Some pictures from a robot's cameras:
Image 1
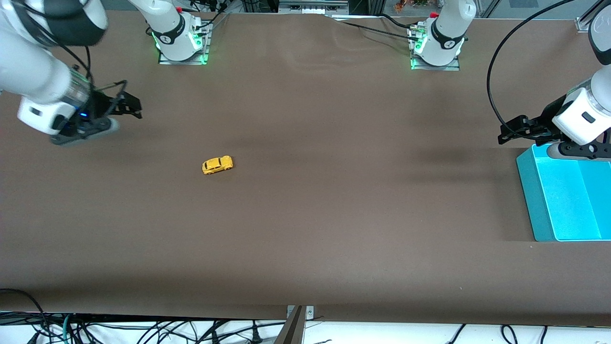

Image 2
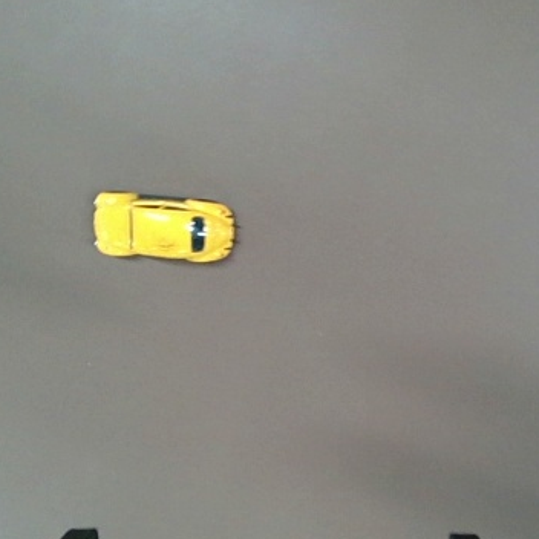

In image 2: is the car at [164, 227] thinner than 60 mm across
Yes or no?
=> yes
